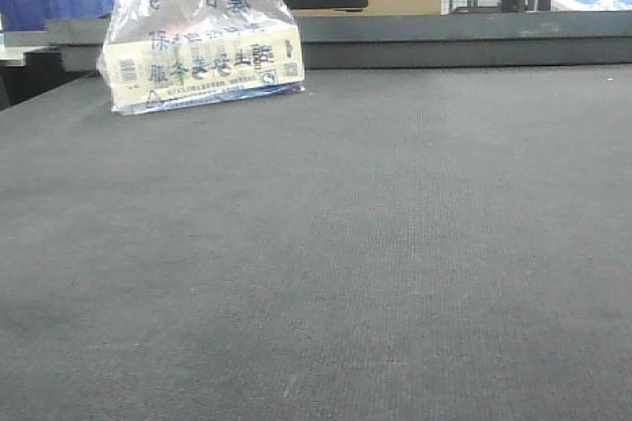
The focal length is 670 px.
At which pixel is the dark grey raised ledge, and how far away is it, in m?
(581, 35), 1.009 m
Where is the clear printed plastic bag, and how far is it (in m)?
(190, 33), 0.817 m
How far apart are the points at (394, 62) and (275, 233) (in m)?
0.640
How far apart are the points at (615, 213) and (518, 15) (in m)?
0.593
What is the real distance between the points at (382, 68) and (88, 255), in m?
0.679
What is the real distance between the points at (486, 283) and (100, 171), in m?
0.412
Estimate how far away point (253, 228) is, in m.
0.478
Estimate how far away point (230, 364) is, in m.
0.326
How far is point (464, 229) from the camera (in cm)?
47.6
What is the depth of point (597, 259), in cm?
42.8
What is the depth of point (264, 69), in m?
0.865
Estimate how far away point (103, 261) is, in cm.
43.7
